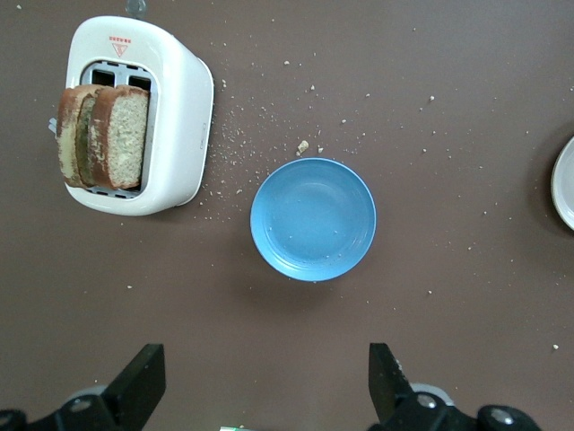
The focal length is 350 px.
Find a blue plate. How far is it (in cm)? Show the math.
Pixel: (314, 215)
Opposite edges: (251, 219), (375, 219)
Apparent span = 375 - 251 = 124 px
Real span: about 19.5 cm
Depth = focal length * real span / apparent span = 350 * 19.5 / 124 = 55.0 cm
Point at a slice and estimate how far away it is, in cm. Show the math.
Pixel: (117, 134)
Opposite edges: (111, 187), (122, 86)
Apparent span = sqrt((122 - 111)^2 + (187 - 86)^2) = 102 px
Real span: about 10.2 cm
Depth = focal length * real span / apparent span = 350 * 10.2 / 102 = 35.0 cm
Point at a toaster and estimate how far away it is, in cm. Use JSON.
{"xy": [114, 49], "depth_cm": 37.6}
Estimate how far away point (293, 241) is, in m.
0.57
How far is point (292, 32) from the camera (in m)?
0.52
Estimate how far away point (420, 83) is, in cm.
53.0
